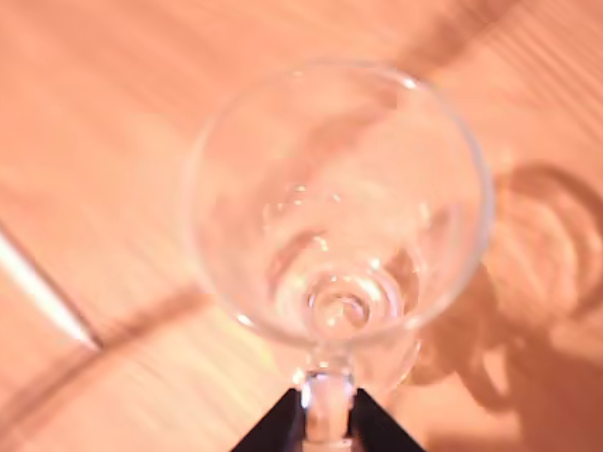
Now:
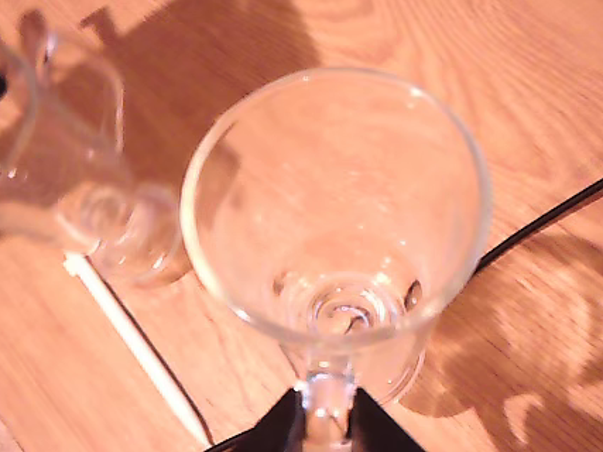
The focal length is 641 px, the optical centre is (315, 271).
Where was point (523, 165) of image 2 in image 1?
[379, 16]
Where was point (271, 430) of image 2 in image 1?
on the gripper
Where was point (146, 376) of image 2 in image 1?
[18, 281]
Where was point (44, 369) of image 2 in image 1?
out of view
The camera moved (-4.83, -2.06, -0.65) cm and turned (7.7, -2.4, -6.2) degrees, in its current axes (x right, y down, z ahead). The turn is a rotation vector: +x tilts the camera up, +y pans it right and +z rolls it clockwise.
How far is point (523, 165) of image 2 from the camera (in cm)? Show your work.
Same point in image 1: (379, 16)
Lens distortion: small
Corrected for the turn = (379, 16) rotated by (-7.7, 2.4, 6.2) degrees = (425, 119)
Shift in x = 425 - 523 = -98 px
Pixels from centre = 425 - 315 = 110 px
Depth = (focal length · move right - pixels from centre · move ahead) / shift = (641 · (-4.83) - 110 · (-0.65)) / (-98) = (-3096.03 - (-71.5)) / (-98) = -3024.53 / (-98) = 30.9 cm
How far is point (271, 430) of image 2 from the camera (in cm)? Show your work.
Same point in image 1: it moves with the camera, so can't triangulate
Estimated depth ≈ 10.9 cm
